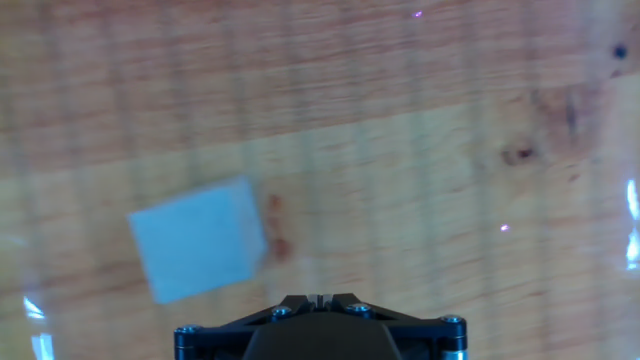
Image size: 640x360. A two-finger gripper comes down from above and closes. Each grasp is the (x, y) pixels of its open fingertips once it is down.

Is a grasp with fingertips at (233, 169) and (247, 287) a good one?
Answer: Yes

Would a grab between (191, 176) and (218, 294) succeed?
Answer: Yes

